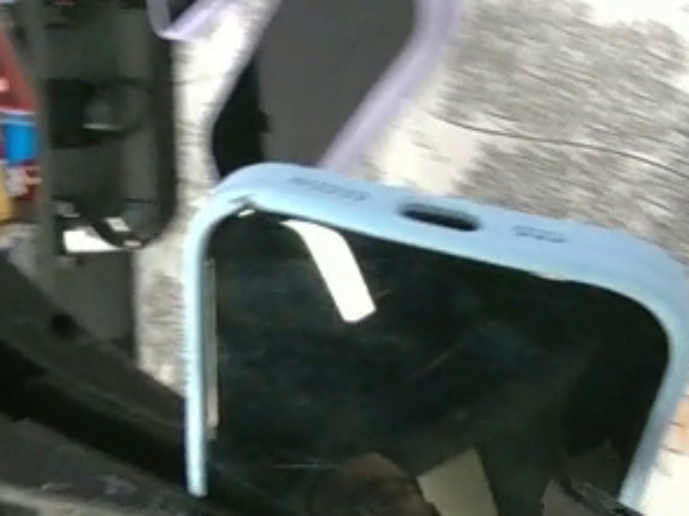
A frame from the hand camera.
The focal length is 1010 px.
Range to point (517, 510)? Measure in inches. 6.5 inches from the camera.
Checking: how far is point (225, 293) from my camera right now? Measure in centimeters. Around 15.7 centimeters.
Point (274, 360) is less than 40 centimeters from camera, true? Yes.
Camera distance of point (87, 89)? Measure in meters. Its depth is about 0.515 meters.
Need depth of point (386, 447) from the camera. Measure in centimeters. 16.6 centimeters from the camera.
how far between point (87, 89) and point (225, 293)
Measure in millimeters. About 386 millimeters.
